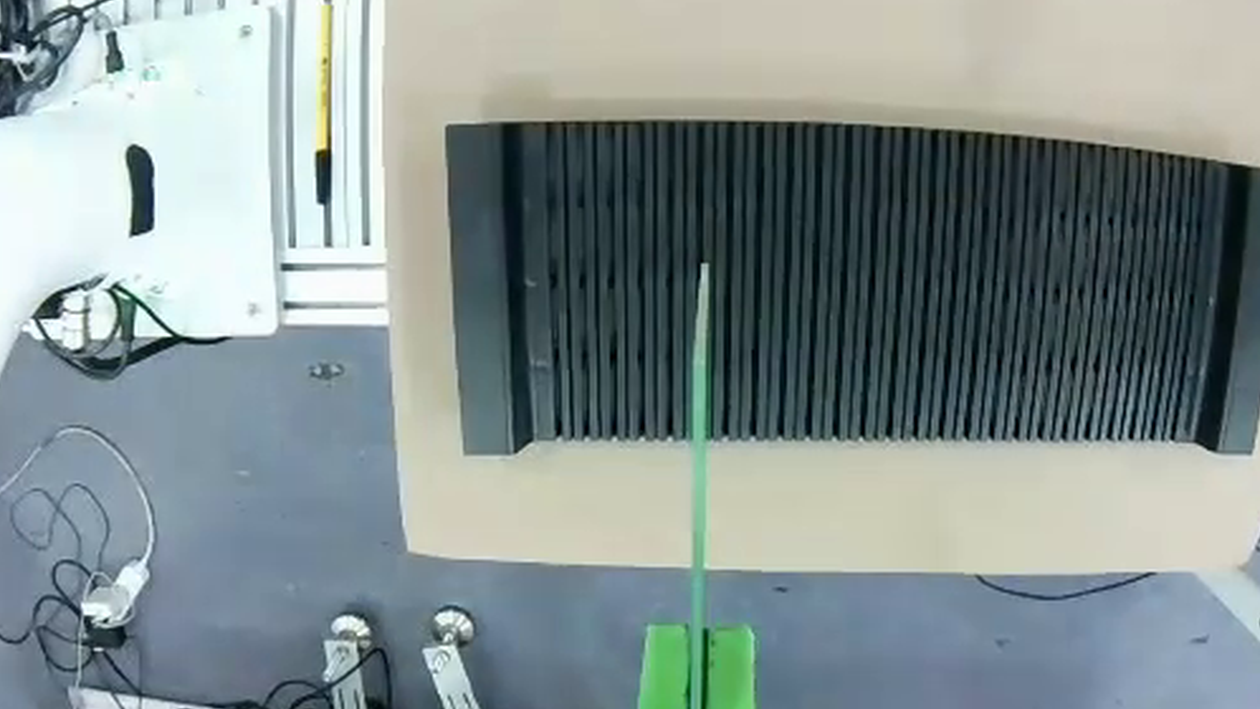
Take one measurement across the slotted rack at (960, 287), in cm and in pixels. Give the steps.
True size ≈ 17.7 cm
Opposite edges: (865, 124), (866, 438)
Size in pixels = √((866 − 865)² + (438 − 124)²) = 314 px
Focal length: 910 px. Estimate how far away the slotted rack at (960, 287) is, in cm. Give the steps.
Depth = focal length × true size / size in pixels = 910 × 17.7 / 314 = 51.3 cm
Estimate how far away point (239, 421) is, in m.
1.491
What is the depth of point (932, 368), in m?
0.503
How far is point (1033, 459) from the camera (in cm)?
54.3
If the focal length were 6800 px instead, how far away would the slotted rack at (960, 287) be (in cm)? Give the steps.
Depth = focal length × true size / size in pixels = 6800 × 17.7 / 314 = 383.3 cm
